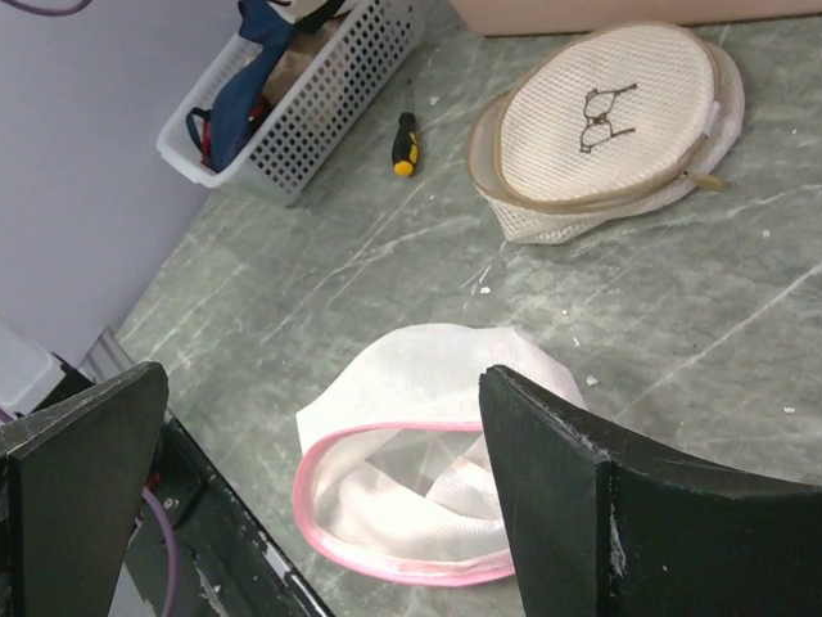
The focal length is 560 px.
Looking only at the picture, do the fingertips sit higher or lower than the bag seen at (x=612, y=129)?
lower
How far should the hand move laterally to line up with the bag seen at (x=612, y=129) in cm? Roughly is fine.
20 to the right
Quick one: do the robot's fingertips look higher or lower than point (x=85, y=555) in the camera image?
higher
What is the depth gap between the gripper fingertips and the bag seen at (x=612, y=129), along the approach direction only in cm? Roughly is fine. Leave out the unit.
27
